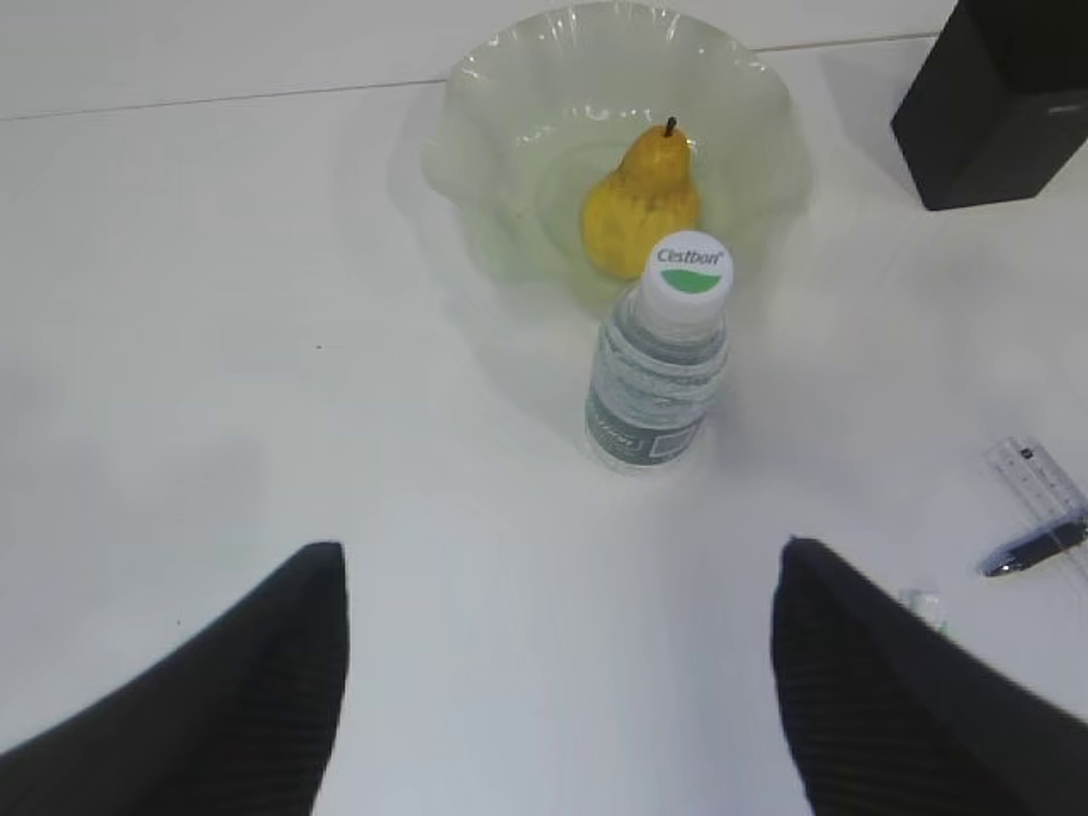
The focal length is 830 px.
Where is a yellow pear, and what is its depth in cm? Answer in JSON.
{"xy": [643, 203], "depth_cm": 44.6}
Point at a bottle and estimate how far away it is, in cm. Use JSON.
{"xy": [663, 347], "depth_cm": 32.6}
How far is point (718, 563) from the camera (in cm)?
43.4
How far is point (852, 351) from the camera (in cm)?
48.4
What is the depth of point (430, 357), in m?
0.48
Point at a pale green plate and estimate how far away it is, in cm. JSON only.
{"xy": [546, 109], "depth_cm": 53.4}
